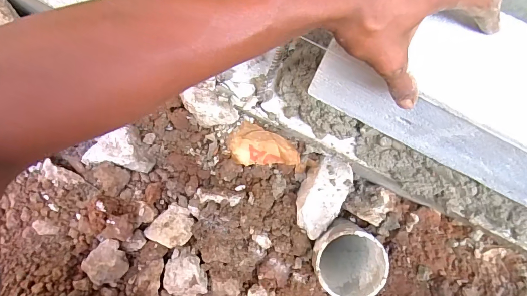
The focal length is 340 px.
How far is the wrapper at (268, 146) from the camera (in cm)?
59.3
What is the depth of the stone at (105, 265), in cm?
55.4
